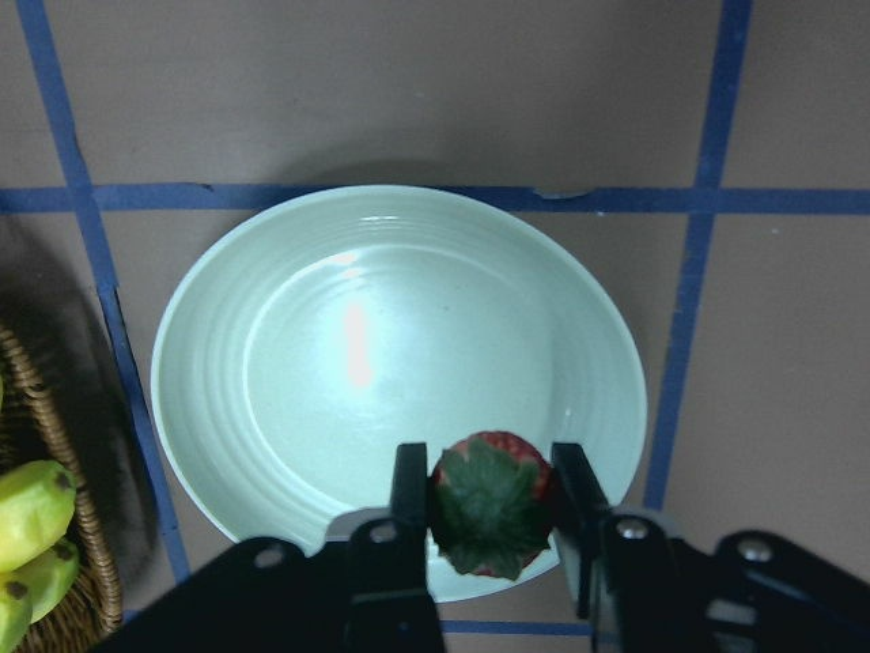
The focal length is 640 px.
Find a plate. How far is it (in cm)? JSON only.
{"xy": [360, 320], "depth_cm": 25.5}
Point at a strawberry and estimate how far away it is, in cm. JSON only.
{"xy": [491, 479], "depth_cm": 14.2}
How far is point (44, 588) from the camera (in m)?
0.263
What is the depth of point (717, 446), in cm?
28.6
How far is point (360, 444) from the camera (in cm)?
28.2
